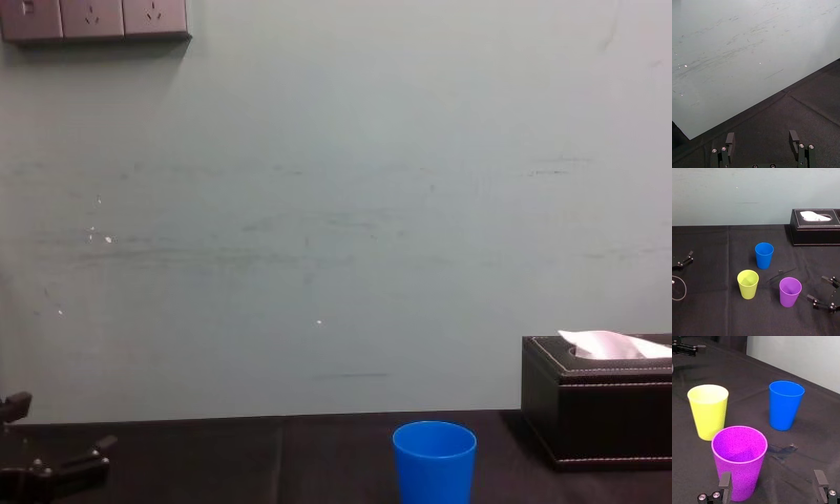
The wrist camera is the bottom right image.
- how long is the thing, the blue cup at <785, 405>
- approximately 96mm
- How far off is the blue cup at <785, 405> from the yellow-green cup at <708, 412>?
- approximately 131mm
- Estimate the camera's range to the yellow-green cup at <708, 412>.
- approximately 305mm
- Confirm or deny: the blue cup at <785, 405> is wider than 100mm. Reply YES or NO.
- NO
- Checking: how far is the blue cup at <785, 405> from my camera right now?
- approximately 349mm
